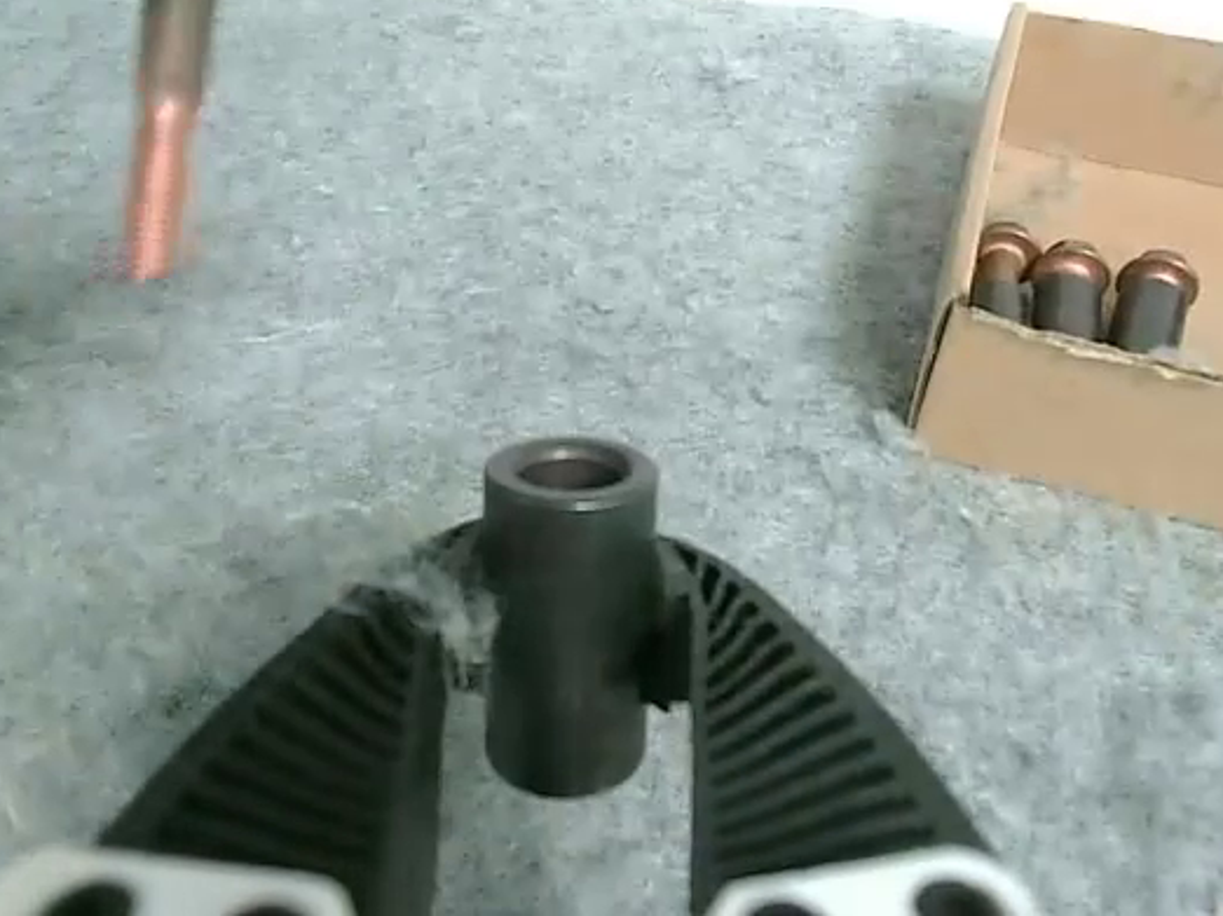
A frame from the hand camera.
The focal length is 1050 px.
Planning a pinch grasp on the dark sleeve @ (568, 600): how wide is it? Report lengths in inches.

0.7 in

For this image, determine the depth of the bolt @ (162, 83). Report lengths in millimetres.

157 mm

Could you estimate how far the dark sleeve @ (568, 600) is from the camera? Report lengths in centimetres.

10.9 cm

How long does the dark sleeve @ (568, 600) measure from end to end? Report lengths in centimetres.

4.0 cm

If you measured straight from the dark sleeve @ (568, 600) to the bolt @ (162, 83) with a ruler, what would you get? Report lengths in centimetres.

10.3 cm

